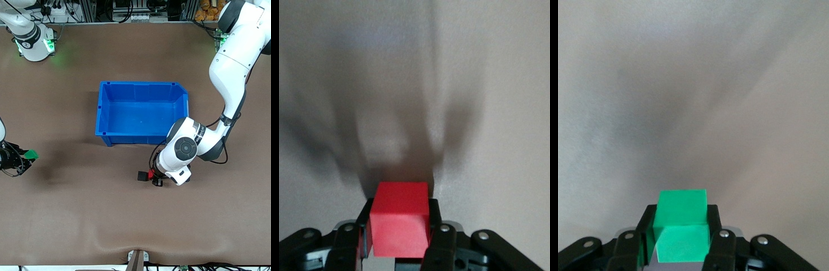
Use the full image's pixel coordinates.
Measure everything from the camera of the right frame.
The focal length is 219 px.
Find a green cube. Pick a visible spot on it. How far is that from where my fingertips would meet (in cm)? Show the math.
Where the fingertips would meet: pixel (682, 215), depth ≈ 16.4 cm
Green cube: pixel (681, 226), depth ≈ 13.4 cm
Forward = object depth − fingertip depth = 13.4 − 16.4 = -3.0 cm
Right of the fingertips ≈ 0.2 cm
Down from the fingertips ≈ -0.5 cm
Distance = √(forward² + right² + down²) = √((-3.0)² + 0.2² + (-0.5)²) = 3.0 cm
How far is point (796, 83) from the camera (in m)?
0.248
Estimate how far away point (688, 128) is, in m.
0.263
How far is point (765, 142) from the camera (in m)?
0.284
